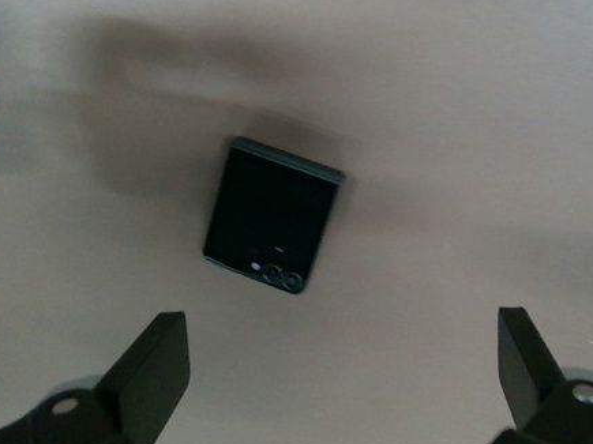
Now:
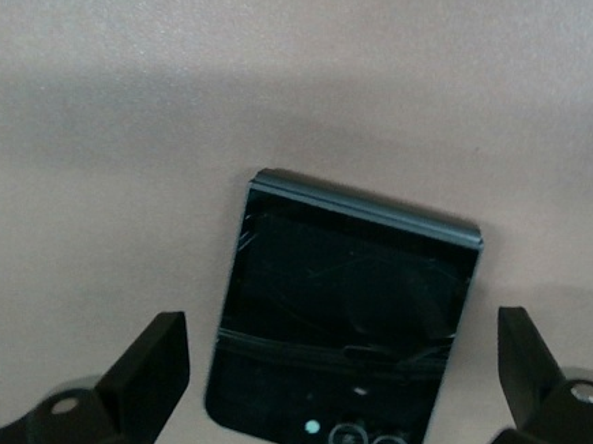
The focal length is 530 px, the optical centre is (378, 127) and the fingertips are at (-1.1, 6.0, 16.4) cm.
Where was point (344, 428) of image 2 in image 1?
[270, 266]
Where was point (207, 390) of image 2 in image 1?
[204, 245]
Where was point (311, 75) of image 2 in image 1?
[275, 95]
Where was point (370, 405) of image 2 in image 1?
[284, 256]
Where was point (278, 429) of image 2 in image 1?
[238, 265]
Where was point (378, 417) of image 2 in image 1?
[287, 263]
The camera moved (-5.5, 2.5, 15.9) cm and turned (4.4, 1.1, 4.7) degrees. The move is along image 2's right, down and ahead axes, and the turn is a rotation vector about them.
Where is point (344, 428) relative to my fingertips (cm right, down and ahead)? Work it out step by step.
Match in image 1: (270, 266)
Lens distortion: small
Corrected for the turn = (270, 266) rotated by (-4.4, -1.1, -4.7) degrees = (270, 320)
Disparity in y = 320 − 428 = -108 px
Pixels from centre = 320 − 127 = 193 px
Depth = (focal length × move down − pixels from centre × move ahead) ÷ disparity = (530 × 2.5 − 193 × 15.9) ÷ (-108) = (1325 − 3068.7) ÷ (-108) = -1743.7 ÷ (-108) = 16.1 cm
Right of the camera = (x − centre x) × depth ÷ focal length = (344 − 378) × 16.1 ÷ 530 = -1.0 cm
Down from the camera = (y − centre y) × depth ÷ focal length = (428 − 127) × 16.1 ÷ 530 = 9.1 cm
Offset = (right, down, depth) − fingertips = (-1.0, 9.1, 16.1) − (-1.1, 6.0, 16.4) = (0.1, 3.1, -0.3) cm
If I closed now, would that point be between the fingertips? no
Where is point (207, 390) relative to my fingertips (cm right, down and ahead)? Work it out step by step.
Match in image 1: (204, 245)
Lens distortion: small
Corrected for the turn = (204, 245) rotated by (-4.4, -1.1, -4.7) degrees = (201, 304)
Disparity in y = 304 − 390 = -86 px
Pixels from centre = 304 − 127 = 177 px
Depth = (focal length × move down − pixels from centre × move ahead) ÷ disparity = (530 × 2.5 − 177 × 15.9) ÷ (-86) = (1325 − 2814.3) ÷ (-86) = -1489.3 ÷ (-86) = 17.3 cm
Right of the camera = (x − centre x) × depth ÷ focal length = (207 − 378) × 17.3 ÷ 530 = -5.6 cm
Down from the camera = (y − centre y) × depth ÷ focal length = (390 − 127) × 17.3 ÷ 530 = 8.6 cm
Offset = (right, down, depth) − fingertips = (-5.6, 8.6, 17.3) − (-1.1, 6.0, 16.4) = (-4.5, 2.6, 0.9) cm
If I closed now, would that point be between the fingertips? no
